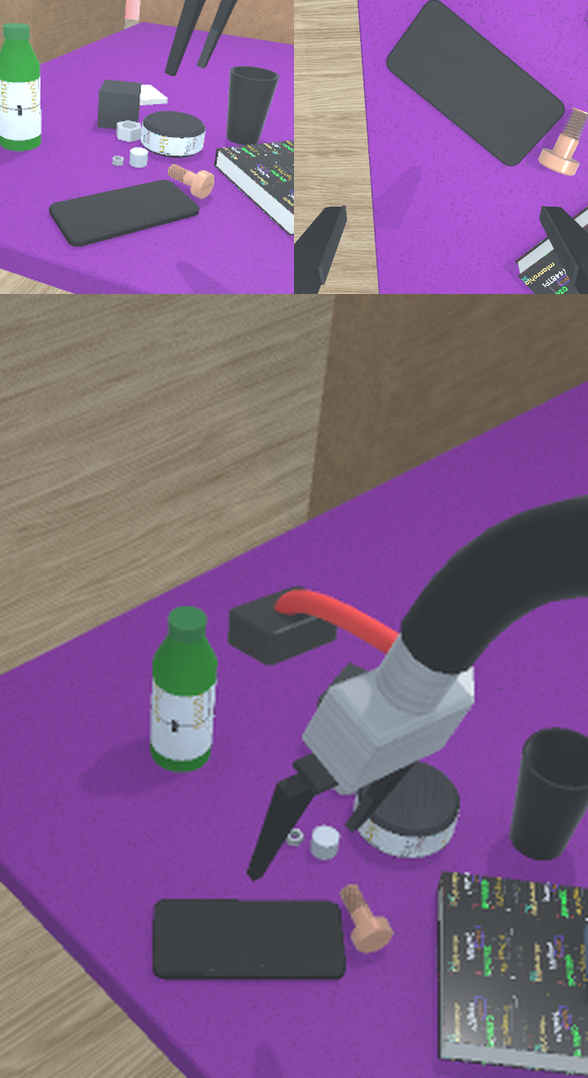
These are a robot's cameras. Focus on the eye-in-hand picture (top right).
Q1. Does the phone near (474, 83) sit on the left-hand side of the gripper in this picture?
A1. no

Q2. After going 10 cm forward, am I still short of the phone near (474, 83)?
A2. yes

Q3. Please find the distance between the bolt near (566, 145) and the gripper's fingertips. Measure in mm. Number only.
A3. 161

